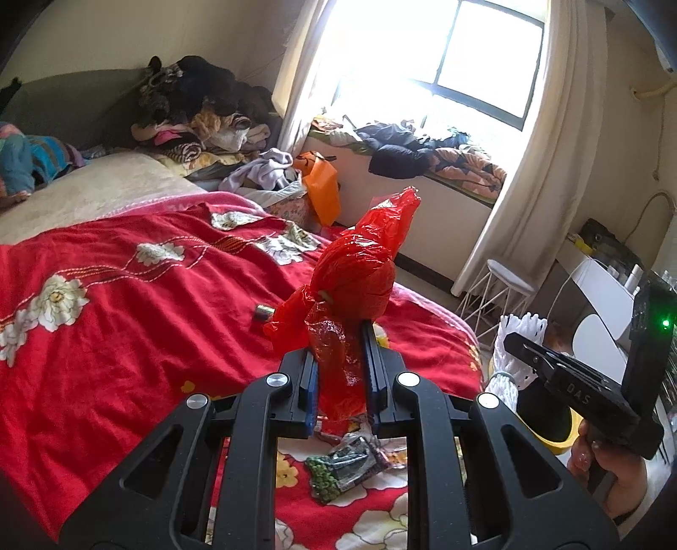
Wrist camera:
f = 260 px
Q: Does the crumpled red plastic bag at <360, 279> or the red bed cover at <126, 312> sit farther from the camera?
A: red bed cover
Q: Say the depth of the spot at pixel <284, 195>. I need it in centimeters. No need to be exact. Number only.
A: 139
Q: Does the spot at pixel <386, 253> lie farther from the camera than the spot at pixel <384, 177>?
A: no
